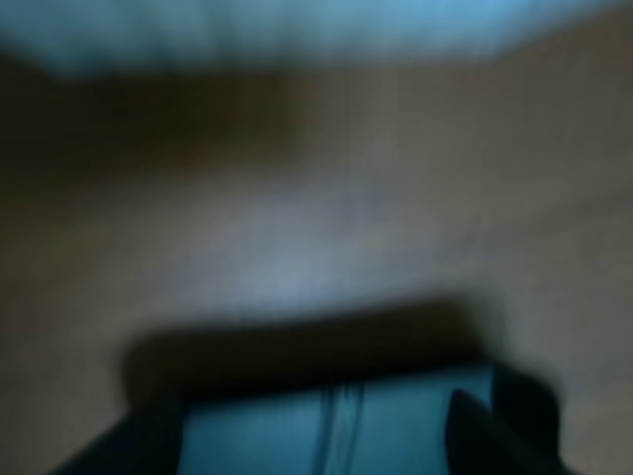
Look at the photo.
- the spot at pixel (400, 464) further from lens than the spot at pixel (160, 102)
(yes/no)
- Yes.
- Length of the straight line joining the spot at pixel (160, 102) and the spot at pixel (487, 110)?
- About 143 mm.
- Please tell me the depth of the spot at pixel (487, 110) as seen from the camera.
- About 211 mm.
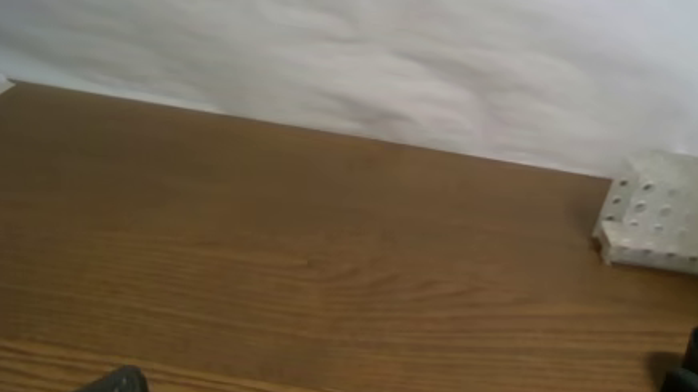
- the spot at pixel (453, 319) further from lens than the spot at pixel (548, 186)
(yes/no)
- No.
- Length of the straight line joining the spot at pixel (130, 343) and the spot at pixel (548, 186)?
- About 448 mm.
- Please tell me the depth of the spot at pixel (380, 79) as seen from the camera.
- About 591 mm.
